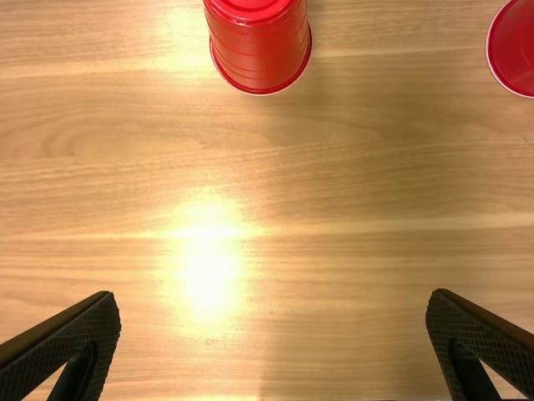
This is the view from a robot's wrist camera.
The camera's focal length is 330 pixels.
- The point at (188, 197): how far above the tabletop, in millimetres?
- It's 0 mm up.
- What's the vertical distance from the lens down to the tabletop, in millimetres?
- It's 314 mm up.
